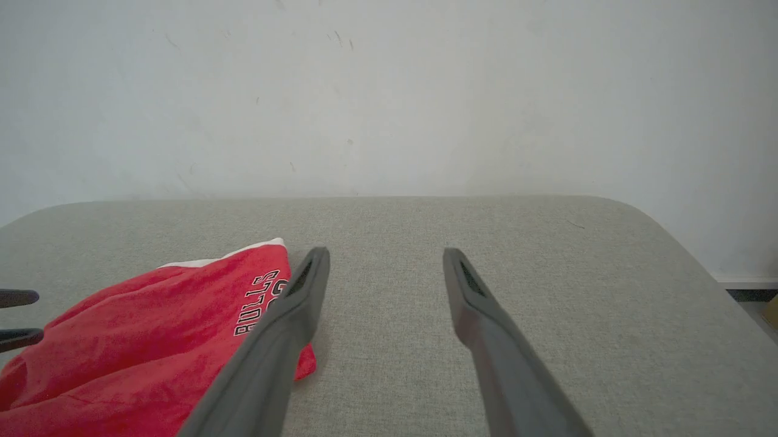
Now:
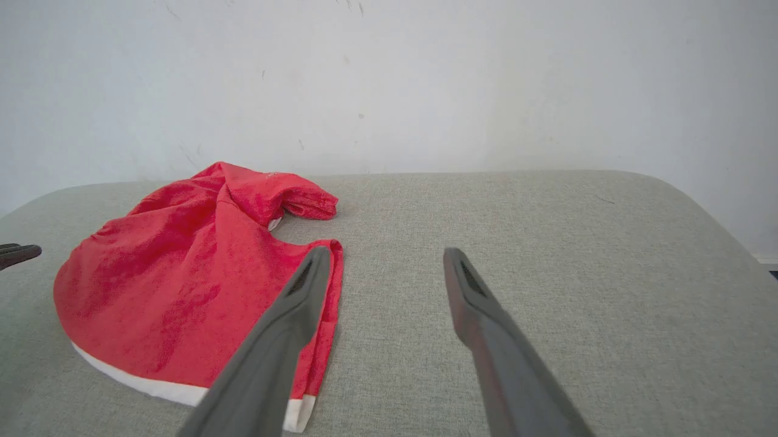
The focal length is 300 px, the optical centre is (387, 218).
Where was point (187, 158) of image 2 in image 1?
[179, 177]
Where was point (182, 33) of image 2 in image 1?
[180, 61]
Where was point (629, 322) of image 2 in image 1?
[594, 341]
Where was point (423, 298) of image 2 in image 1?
[405, 319]
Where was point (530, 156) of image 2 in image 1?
[510, 181]
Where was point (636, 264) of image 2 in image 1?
[602, 286]
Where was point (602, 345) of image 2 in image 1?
[568, 362]
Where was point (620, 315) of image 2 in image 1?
[586, 334]
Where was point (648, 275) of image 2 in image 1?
[613, 297]
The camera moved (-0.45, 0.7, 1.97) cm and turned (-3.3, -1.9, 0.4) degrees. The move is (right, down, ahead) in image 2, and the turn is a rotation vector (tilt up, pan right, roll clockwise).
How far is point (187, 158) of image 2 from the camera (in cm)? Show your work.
In image 1: (179, 177)
Lens distortion: small
Without the rotation = (179, 177) rotated by (3.3, 1.9, -0.4) degrees = (191, 162)
Disparity in x = 191 − 187 = 4 px, too small to triangulate
Depth by eye ≈ 62.0 cm
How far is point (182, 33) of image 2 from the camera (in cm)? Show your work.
In image 1: (180, 61)
Lens distortion: too large to triangulate
Depth by eye ≈ 45.7 cm
